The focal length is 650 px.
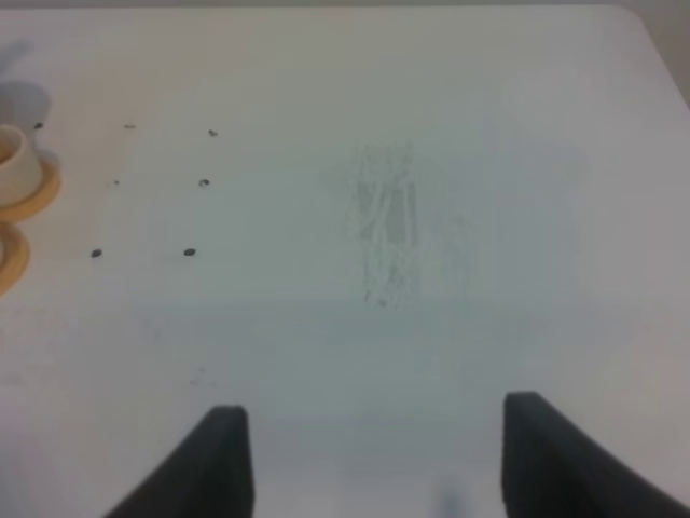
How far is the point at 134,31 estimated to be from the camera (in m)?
0.664

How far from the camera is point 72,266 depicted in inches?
18.13

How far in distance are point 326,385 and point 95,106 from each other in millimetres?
355

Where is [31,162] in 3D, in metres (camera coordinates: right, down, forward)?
(-0.231, -0.075, 0.488)

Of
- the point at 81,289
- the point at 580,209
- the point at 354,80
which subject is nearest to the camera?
the point at 81,289

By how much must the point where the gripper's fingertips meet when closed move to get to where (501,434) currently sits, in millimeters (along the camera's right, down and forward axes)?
(85, 65, 247)

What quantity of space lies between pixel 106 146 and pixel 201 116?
83 mm

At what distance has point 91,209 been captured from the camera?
497 millimetres

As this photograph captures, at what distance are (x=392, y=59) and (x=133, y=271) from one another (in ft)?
1.053

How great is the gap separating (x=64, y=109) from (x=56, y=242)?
0.541ft

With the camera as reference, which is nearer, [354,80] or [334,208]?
[334,208]

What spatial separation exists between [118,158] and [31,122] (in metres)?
0.099

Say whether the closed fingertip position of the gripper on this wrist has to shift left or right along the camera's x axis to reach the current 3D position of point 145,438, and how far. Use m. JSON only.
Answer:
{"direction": "left", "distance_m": 0.117}

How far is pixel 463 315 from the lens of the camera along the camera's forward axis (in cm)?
42.1

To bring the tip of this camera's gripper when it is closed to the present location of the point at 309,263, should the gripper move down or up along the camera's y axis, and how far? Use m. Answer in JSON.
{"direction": "up", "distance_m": 0.030}

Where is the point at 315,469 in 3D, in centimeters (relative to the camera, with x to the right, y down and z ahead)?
(-1.5, 11.3, 35.7)

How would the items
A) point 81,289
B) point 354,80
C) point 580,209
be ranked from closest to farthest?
point 81,289 → point 580,209 → point 354,80

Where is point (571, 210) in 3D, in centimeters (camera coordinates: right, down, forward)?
(16.8, -3.9, 48.0)

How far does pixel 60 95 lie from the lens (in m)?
0.595

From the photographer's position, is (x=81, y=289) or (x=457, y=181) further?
(x=457, y=181)

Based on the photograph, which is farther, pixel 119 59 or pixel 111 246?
pixel 119 59

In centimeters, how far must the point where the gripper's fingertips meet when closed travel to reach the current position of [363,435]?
25.8

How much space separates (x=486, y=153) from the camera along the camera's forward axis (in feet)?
1.723

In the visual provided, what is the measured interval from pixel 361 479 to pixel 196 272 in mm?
186

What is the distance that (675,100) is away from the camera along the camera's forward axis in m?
0.560

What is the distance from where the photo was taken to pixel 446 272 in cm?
44.5

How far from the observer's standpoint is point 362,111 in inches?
22.31
